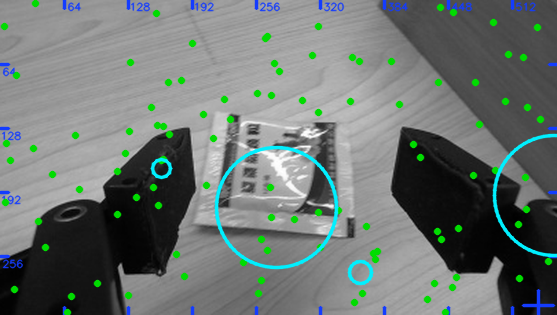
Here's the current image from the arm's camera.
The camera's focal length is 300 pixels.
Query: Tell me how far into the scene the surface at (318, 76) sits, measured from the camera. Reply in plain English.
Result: It's 20.5 centimetres away.
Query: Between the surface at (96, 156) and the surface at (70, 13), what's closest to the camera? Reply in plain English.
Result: The surface at (96, 156), it seems.
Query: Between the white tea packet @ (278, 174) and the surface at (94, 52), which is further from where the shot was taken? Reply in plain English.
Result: Farther: the surface at (94, 52)
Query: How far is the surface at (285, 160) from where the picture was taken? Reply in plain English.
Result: Somewhere near 16.3 centimetres.
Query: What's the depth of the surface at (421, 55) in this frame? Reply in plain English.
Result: Roughly 22.5 centimetres from the viewpoint.
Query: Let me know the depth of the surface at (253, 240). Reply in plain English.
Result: The surface at (253, 240) sits about 15.3 centimetres away.
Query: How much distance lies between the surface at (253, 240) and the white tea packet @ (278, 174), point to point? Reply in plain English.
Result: approx 3.6 centimetres
